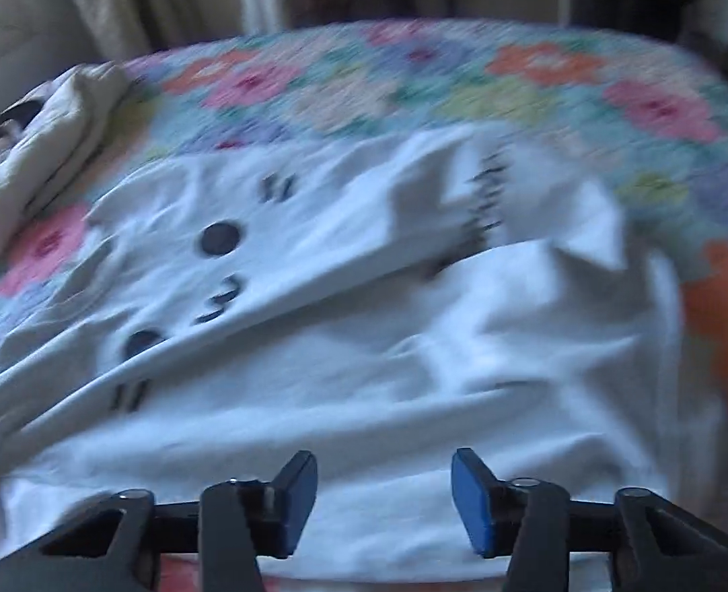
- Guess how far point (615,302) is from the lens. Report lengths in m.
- 0.289 m
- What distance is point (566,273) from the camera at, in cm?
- 29.3 cm
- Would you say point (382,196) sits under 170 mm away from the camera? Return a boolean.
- false
